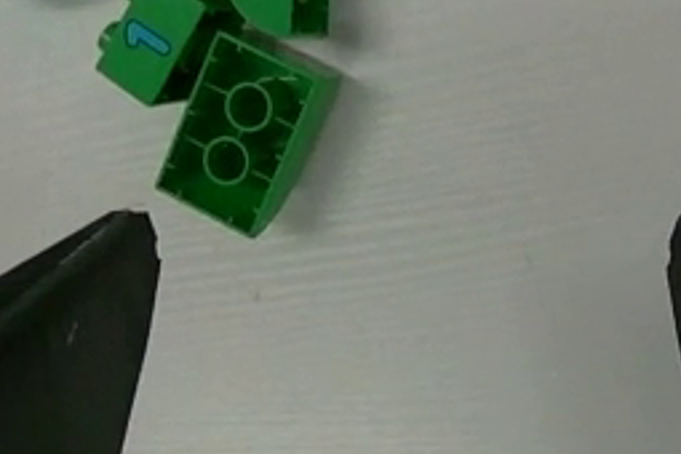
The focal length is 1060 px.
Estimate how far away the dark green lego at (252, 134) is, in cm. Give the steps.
Actual size ≈ 3.5 cm
Opposite edges: (186, 104), (305, 158)
Apparent size = √((305 − 186)² + (158 − 104)²) = 131 px
Distance = focal length × actual size ÷ apparent size = 1060 × 3.5 ÷ 131 = 28.3 cm
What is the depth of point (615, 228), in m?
0.28
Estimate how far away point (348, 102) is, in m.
0.29
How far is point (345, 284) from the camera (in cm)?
29.5
